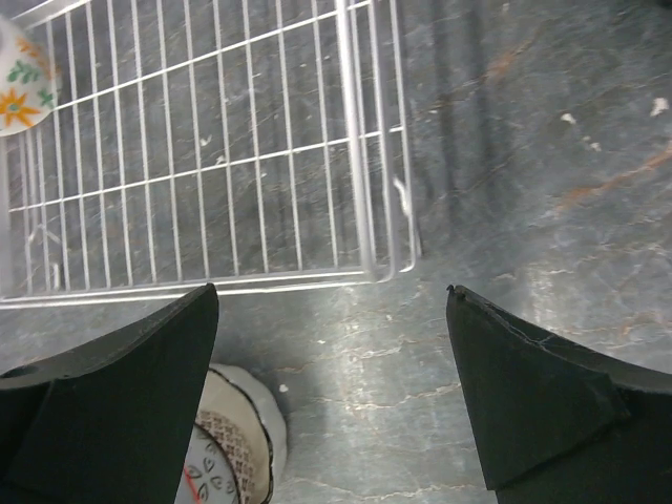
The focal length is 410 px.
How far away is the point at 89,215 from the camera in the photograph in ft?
1.377

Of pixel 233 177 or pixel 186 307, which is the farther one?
pixel 233 177

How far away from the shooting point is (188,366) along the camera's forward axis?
0.387ft

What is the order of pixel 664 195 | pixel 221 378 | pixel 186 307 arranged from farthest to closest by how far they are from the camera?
pixel 221 378, pixel 664 195, pixel 186 307

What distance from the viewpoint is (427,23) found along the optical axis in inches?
11.39

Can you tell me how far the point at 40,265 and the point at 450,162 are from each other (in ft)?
1.469

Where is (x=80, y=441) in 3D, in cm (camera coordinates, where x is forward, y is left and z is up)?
(6.9, 4.3, -3.2)

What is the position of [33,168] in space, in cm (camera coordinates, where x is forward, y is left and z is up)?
(45.1, 33.6, 9.4)

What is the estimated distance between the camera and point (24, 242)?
1.509ft

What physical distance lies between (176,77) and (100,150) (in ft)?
0.381

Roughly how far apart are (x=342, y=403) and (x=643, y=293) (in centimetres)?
21.8

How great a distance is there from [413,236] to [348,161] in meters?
0.077

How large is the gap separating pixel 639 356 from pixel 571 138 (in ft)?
0.465

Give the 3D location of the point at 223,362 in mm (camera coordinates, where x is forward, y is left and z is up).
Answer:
(363, 100, -97)

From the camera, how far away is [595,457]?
0.066m

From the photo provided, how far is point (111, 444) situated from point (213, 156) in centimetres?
31.4

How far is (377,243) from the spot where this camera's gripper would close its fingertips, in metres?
0.164

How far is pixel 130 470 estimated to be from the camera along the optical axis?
86 mm

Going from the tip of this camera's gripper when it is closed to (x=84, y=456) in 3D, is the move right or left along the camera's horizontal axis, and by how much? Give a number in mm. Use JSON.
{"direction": "left", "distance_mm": 42}

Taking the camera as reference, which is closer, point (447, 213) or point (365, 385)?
point (447, 213)

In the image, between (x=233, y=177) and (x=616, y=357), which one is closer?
(x=616, y=357)

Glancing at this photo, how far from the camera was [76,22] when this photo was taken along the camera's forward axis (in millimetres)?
419

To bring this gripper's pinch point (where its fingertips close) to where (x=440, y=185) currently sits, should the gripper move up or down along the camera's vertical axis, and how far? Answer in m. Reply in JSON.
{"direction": "up", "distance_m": 0.065}

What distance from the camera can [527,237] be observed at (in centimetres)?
27.0

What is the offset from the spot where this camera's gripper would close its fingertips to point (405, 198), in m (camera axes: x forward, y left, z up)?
(0.150, -0.053, 0.056)

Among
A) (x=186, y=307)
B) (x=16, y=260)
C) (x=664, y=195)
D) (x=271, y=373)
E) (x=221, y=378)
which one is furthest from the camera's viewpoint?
(x=16, y=260)

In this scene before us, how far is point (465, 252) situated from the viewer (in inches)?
11.21
